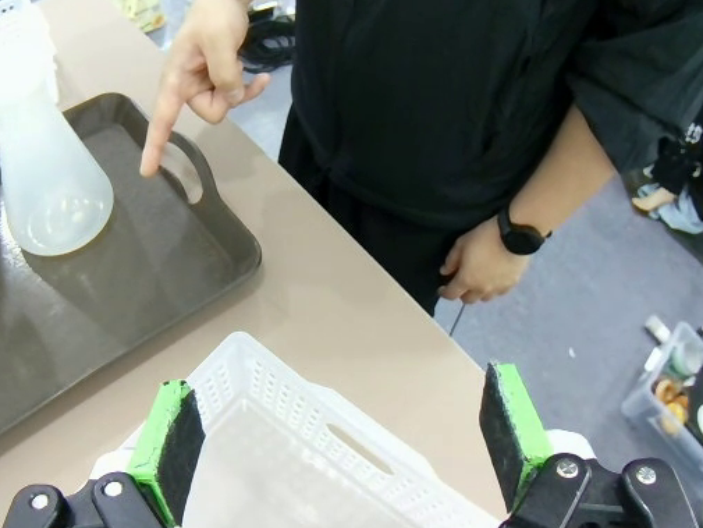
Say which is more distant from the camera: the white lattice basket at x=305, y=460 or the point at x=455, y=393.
the point at x=455, y=393
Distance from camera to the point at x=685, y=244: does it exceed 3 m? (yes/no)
no
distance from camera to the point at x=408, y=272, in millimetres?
about 655 mm
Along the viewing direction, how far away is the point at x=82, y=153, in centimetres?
about 36.6 cm
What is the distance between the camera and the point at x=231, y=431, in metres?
about 0.344 m
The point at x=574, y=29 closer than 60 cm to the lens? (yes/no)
yes
